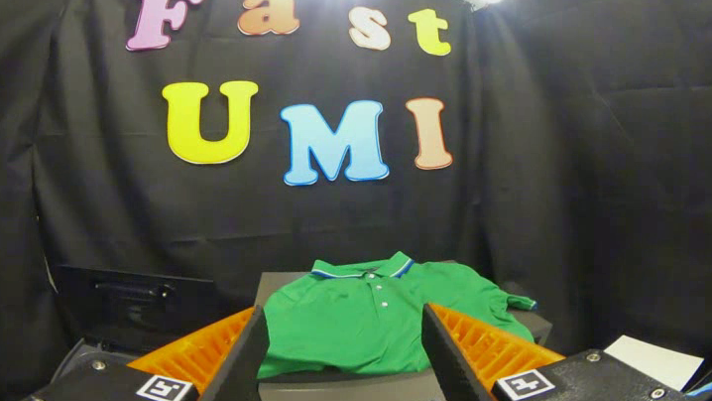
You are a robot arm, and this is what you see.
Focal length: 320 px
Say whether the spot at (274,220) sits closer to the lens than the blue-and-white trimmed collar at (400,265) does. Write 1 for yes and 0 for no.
0
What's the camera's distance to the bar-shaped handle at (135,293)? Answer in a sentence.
The bar-shaped handle at (135,293) has a depth from the camera of 481 millimetres.
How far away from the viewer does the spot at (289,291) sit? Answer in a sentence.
The distance between the lens and the spot at (289,291) is 450 millimetres.
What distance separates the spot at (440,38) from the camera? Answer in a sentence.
From the lens, the spot at (440,38) is about 1180 millimetres away.
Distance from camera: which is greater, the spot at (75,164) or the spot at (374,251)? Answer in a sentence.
Of the spot at (75,164) and the spot at (374,251), the one farther from the camera is the spot at (374,251).
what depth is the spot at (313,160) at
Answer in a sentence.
The spot at (313,160) appears at a camera distance of 1056 millimetres.
